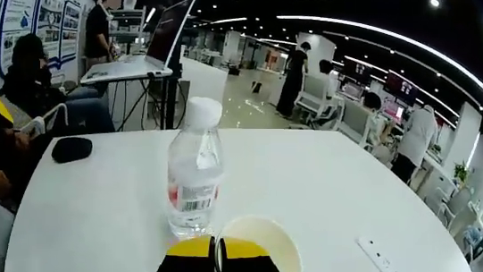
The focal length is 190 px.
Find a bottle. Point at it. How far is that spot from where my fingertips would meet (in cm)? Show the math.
Where the fingertips would meet: at (232, 232), depth: about 12.8 cm
Bottle: at (194, 152), depth: about 17.6 cm
Forward = object depth - fingertip depth = 17.6 - 12.8 = 4.8 cm
Right of the fingertips: about -3.3 cm
Down from the fingertips: about -5.8 cm
Distance = sqrt(forward^2 + right^2 + down^2) = sqrt(4.8^2 + (-3.3)^2 + (-5.8)^2) = 8.2 cm
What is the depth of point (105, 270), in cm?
16.4
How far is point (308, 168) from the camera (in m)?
0.459
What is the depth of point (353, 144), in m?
0.740
